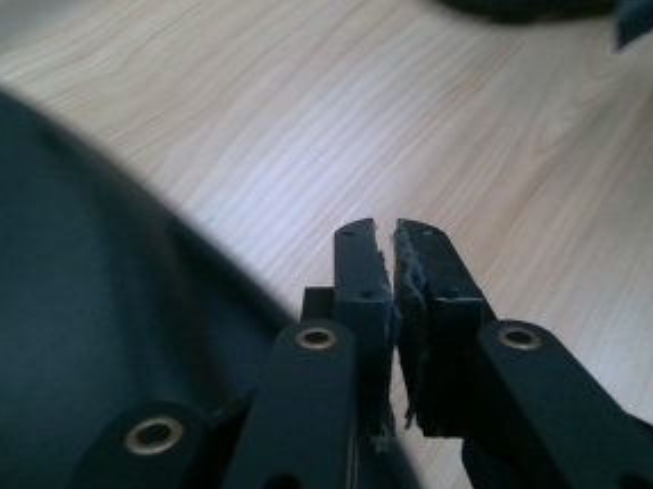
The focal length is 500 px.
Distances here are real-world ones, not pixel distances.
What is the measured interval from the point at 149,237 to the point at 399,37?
17.6 centimetres

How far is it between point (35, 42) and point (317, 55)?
0.132 metres

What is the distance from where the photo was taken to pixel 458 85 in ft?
0.881

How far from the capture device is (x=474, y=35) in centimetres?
28.7

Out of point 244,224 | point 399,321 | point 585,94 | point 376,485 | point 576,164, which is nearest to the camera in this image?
point 399,321

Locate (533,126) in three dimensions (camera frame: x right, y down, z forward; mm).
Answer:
(113, -64, 267)

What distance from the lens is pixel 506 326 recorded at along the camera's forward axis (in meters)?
0.076

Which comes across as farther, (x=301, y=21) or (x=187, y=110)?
(x=301, y=21)

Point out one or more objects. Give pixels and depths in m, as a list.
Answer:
- black shoe (26, 324): 0.174 m

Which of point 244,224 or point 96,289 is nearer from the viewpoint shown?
point 96,289

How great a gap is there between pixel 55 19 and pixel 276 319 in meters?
0.179

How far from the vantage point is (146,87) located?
23.1 centimetres

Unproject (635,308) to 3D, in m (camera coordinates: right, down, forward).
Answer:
(0.149, 0.031, 0.233)

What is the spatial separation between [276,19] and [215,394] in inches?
7.63

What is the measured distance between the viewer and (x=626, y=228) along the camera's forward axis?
251mm

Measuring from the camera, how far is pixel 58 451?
0.161 meters

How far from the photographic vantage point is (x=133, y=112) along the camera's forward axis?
8.82 inches

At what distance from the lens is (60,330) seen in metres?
0.175
